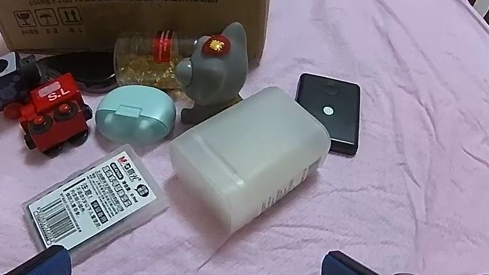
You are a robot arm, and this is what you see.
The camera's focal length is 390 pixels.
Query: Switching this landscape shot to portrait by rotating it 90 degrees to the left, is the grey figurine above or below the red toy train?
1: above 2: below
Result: 1
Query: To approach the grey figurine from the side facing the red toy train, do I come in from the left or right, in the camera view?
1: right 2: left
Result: 2
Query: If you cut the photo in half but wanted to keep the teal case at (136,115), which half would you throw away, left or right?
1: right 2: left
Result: 1
